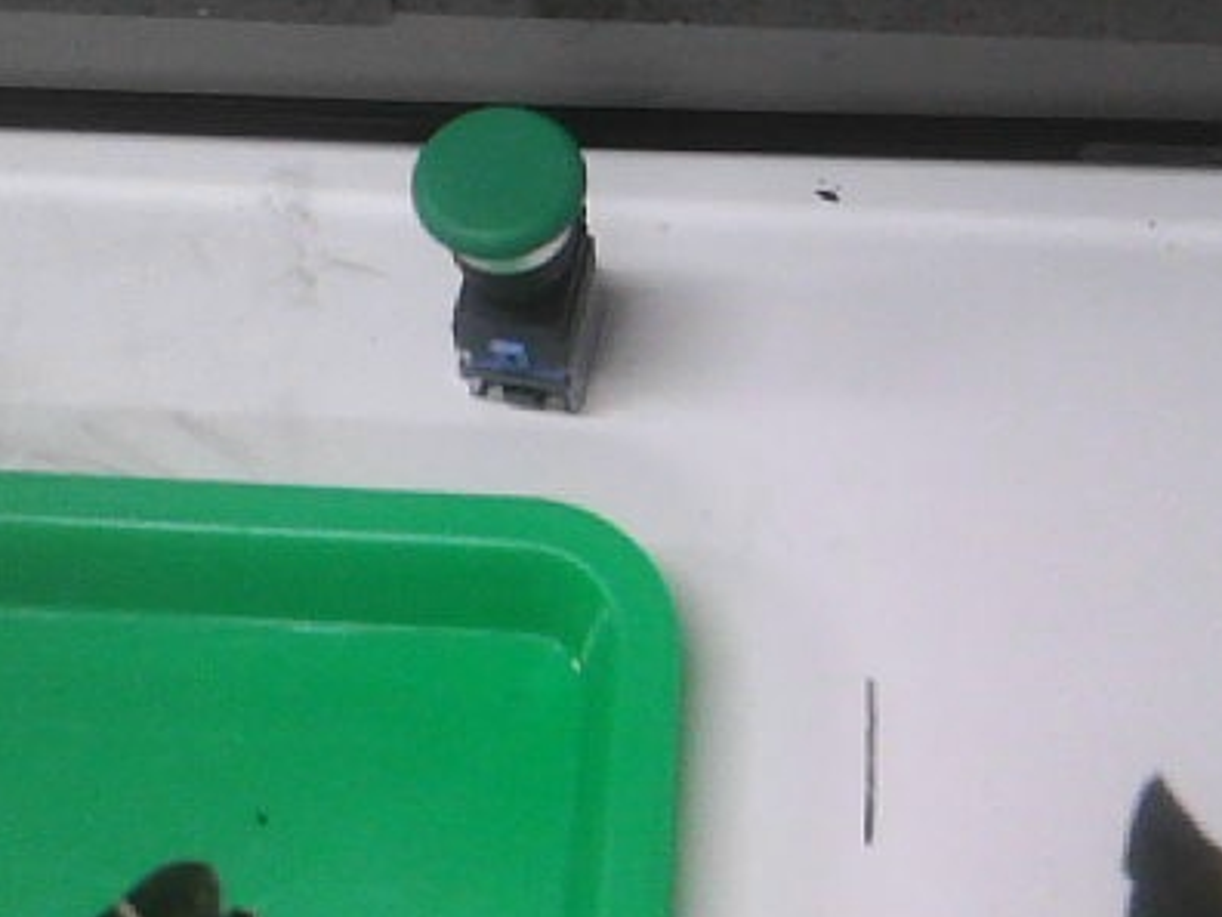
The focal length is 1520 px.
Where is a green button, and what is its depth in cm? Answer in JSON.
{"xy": [501, 180], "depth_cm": 33.1}
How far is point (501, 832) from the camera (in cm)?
34.7
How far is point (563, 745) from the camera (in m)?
0.355
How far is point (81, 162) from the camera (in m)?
0.425
